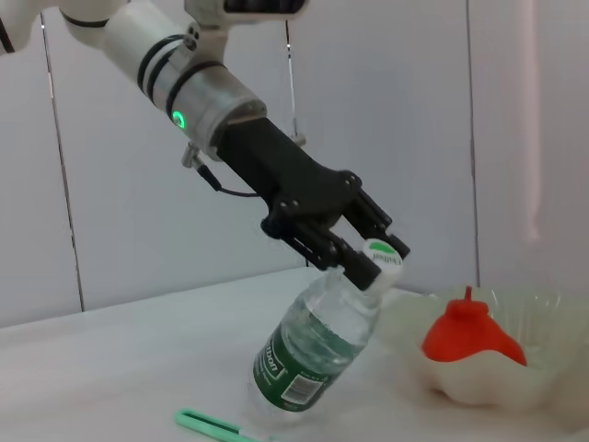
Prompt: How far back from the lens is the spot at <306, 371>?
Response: about 38.9 cm

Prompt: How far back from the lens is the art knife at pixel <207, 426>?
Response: about 44.0 cm

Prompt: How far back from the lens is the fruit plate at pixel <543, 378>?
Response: about 39.3 cm

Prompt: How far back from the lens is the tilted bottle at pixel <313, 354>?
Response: about 38.5 cm

